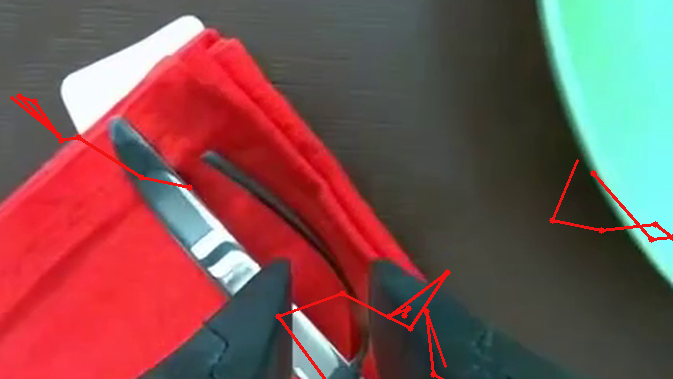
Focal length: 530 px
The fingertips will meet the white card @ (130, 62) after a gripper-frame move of 2.2 inches to the left, 1.6 inches up and 2.4 inches forward.
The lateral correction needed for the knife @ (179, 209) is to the left.
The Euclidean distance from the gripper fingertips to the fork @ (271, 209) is 1.6 inches.
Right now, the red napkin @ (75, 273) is 3.2 inches from the gripper tips.
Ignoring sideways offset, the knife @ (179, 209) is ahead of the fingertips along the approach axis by 1.5 inches.
